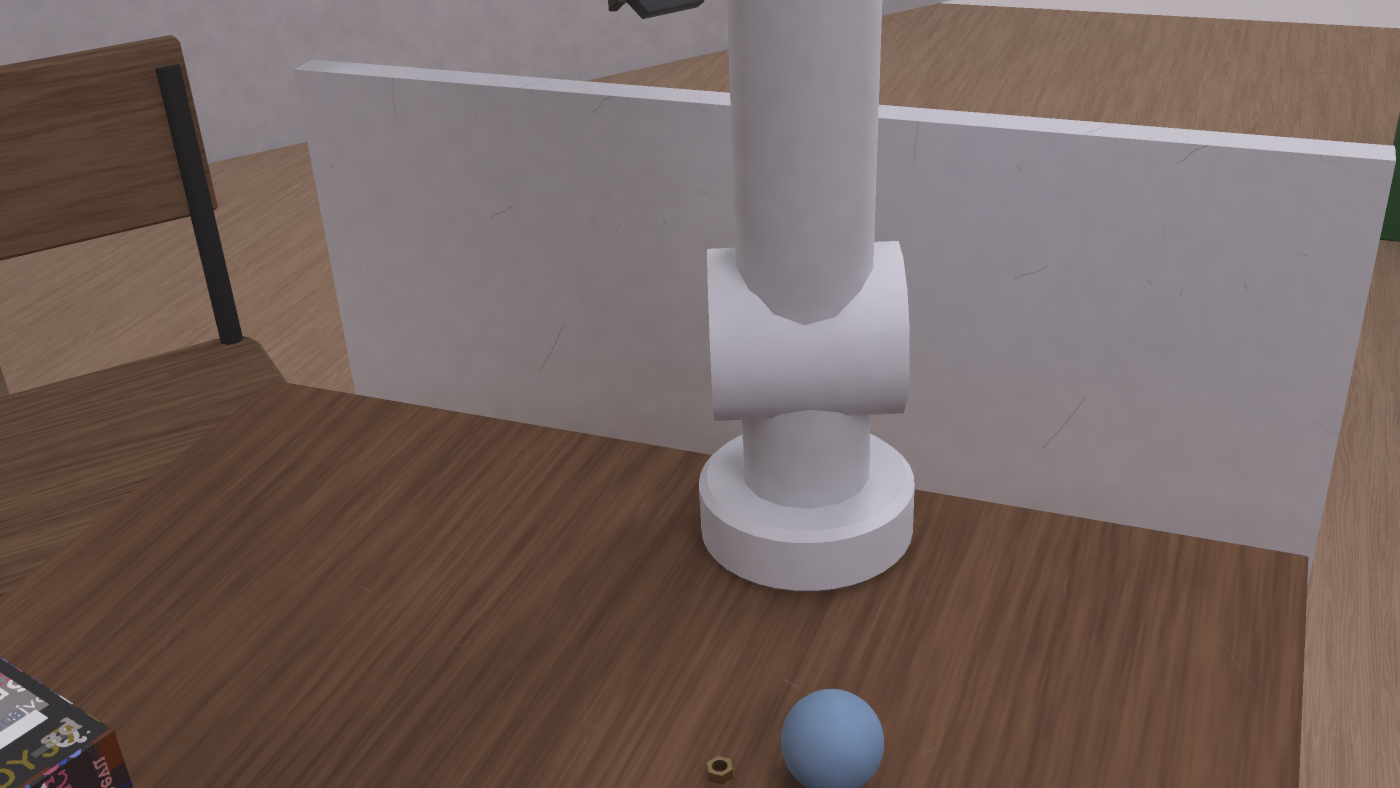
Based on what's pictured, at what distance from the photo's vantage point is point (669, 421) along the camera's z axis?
35.12 inches

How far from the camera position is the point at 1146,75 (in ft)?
13.161

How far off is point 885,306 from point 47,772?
14.33 inches

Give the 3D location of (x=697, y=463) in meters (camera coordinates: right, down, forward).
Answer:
(-0.001, 0.037, 0.770)

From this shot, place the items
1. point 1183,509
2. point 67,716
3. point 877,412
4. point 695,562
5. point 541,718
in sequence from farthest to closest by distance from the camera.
point 1183,509
point 695,562
point 877,412
point 541,718
point 67,716

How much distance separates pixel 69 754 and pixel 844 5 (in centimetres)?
36.4

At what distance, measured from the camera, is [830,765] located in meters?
0.538

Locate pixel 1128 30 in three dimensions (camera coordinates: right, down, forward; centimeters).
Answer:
(130.2, -110.5, 438.3)

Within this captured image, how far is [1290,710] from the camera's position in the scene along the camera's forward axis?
58.9 cm

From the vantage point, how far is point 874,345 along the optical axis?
24.30 inches

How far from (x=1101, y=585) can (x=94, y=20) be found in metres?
3.390

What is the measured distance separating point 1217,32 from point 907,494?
13.403ft

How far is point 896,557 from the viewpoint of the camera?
0.679 metres

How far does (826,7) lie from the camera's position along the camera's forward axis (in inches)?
20.91

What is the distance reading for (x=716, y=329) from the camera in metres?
0.617

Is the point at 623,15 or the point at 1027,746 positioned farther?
the point at 623,15

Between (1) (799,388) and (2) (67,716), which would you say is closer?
(2) (67,716)
